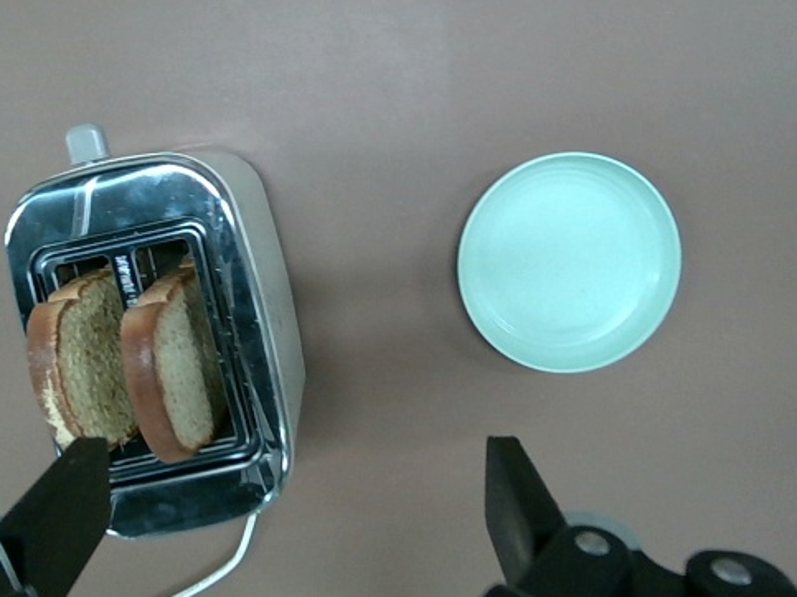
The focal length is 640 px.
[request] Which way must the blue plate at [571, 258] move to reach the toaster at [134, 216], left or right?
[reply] left
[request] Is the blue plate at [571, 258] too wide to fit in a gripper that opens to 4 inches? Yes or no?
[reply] yes
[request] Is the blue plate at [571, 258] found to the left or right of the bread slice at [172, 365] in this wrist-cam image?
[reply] right
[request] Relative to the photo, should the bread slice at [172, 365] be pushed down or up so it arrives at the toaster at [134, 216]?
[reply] up
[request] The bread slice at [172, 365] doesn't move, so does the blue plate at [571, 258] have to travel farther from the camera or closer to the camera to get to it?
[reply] closer
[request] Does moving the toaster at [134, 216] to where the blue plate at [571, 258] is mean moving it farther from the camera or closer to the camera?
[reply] farther
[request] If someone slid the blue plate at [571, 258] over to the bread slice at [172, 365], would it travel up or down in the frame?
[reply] down
